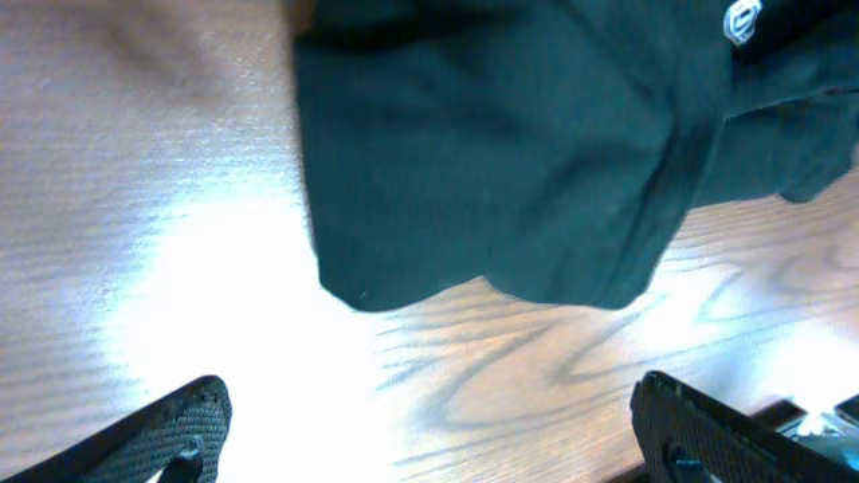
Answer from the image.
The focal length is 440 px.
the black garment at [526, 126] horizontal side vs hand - Right
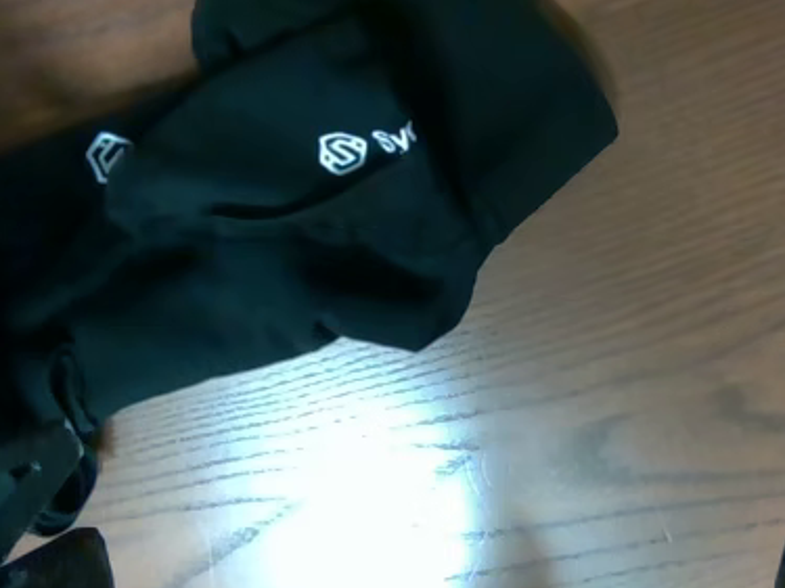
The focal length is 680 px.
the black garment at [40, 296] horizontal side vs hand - Left
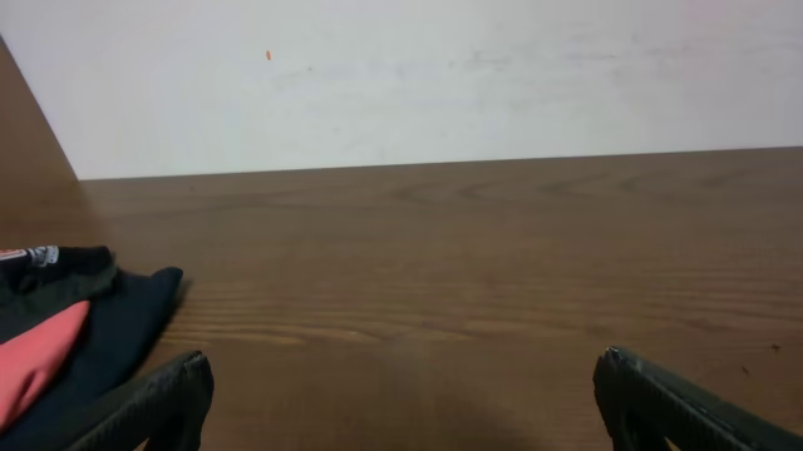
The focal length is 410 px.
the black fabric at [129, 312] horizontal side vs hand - Left
